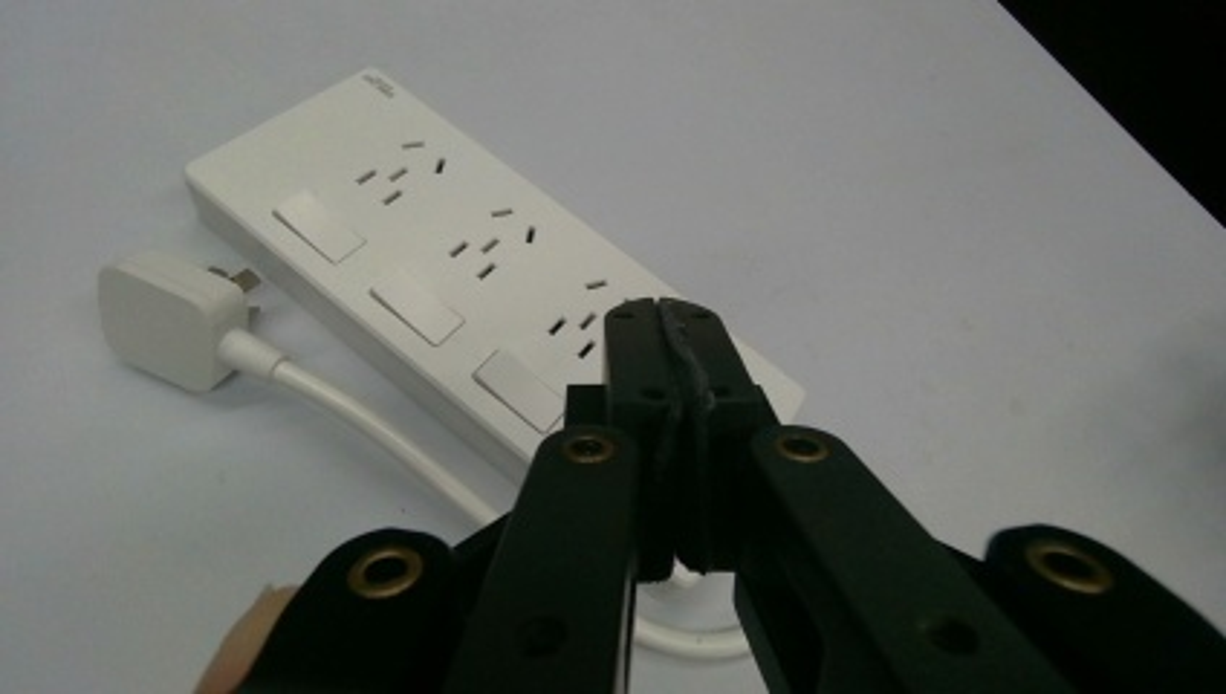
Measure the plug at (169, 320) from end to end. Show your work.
Real size ≈ 3.8 cm
Endpoints: (98, 304), (228, 333)
Apparent size = √((228 - 98)² + (333 - 304)²) = 133 px
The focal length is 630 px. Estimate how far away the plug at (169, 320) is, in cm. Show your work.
Depth = focal length × real size / apparent size = 630 × 3.8 / 133 = 18.0 cm
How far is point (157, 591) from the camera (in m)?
0.17
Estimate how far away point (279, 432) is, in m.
0.20
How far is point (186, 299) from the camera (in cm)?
17.3
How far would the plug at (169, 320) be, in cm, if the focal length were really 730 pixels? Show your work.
Depth = focal length × real size / apparent size = 730 × 3.8 / 133 = 20.9 cm
